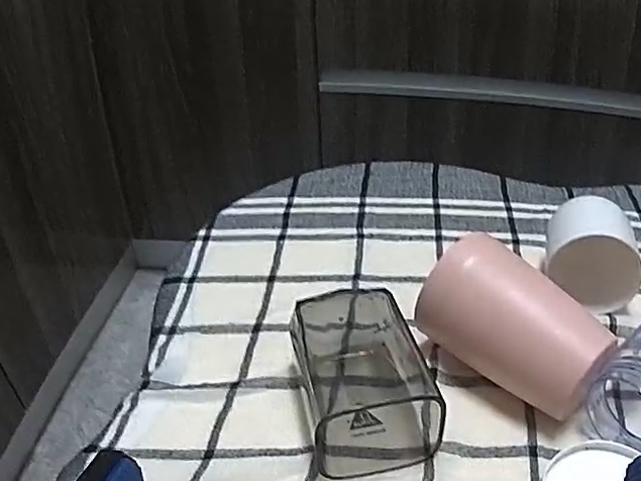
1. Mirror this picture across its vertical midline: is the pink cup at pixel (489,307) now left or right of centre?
left
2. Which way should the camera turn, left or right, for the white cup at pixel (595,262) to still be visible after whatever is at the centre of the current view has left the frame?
right
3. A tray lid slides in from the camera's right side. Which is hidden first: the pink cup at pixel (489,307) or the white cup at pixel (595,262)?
the white cup
